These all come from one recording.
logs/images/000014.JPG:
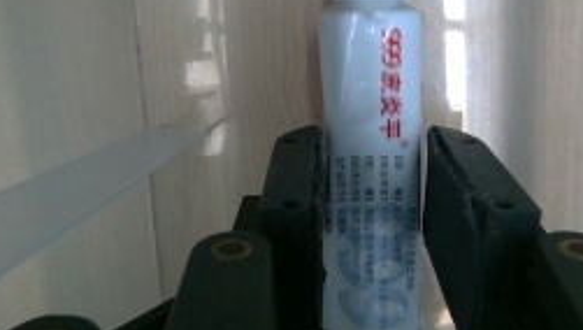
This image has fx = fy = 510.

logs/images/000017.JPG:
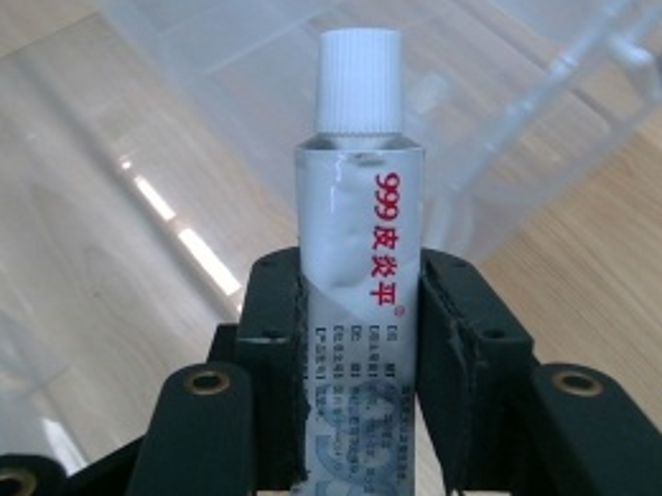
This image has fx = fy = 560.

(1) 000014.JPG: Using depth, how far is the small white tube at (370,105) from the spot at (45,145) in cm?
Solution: About 8.7 centimeters, straight-line.
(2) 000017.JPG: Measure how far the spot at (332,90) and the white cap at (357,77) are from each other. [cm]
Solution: Just about 0.5 centimeters.
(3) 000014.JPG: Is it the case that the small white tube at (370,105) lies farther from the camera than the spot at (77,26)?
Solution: Nope.
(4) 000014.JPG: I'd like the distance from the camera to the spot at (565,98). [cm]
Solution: The depth is 11.7 centimeters.
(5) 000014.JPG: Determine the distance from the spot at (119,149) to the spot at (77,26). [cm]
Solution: roughly 3.1 centimeters
